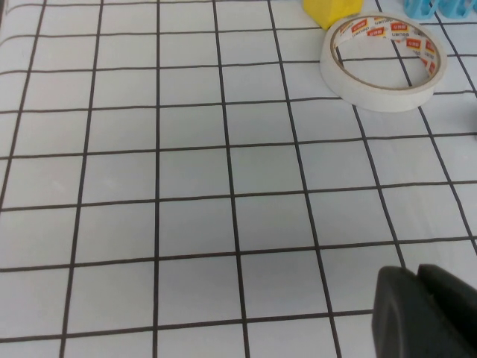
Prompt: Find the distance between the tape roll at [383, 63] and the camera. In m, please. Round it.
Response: 0.38 m

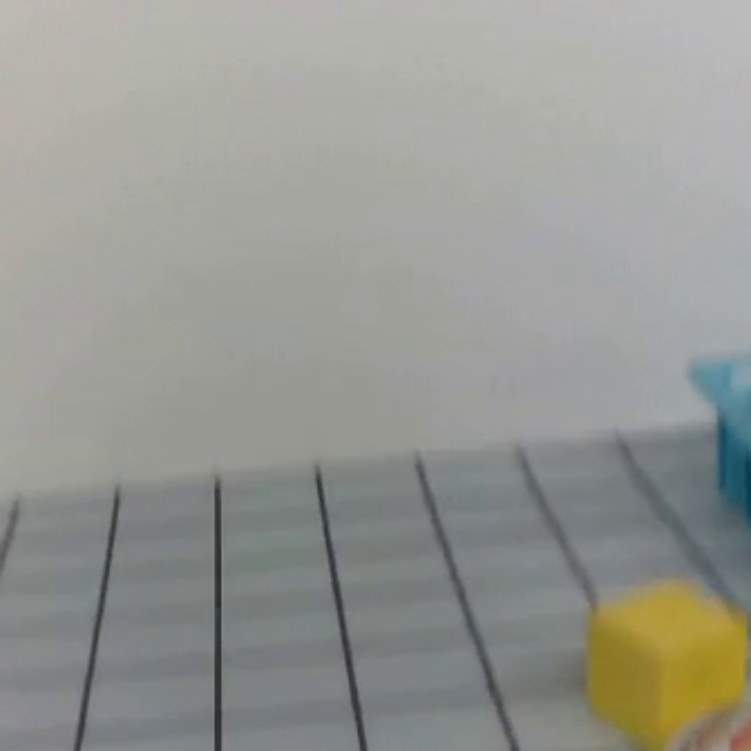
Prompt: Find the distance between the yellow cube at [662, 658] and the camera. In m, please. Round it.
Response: 0.43 m

